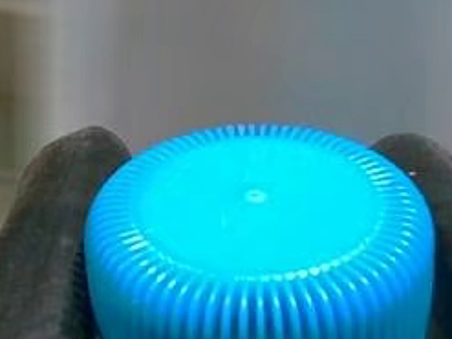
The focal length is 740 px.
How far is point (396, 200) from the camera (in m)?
0.07
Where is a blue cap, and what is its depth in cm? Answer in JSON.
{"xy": [260, 253], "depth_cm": 6.2}
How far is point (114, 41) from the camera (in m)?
0.24
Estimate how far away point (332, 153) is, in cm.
7.6
